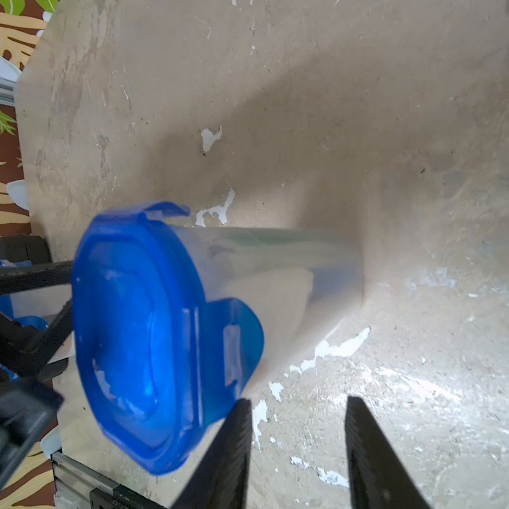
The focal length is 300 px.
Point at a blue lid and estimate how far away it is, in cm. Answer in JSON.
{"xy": [168, 351], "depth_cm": 9.0}
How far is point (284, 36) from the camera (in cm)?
23.5
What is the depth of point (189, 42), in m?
0.300
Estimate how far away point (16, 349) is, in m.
0.157
